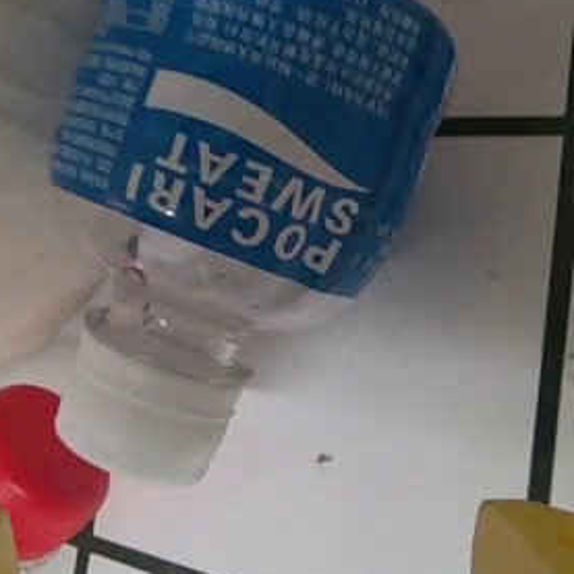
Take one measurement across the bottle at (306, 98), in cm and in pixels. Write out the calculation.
Real size ≈ 5.6 cm
Edge pixels: (98, 26), (430, 141)
Apparent size = sqrt((430 - 98)^2 + (141 - 26)^2) = 351 px
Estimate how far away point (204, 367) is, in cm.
14.0
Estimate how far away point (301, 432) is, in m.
0.17
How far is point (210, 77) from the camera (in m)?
0.12
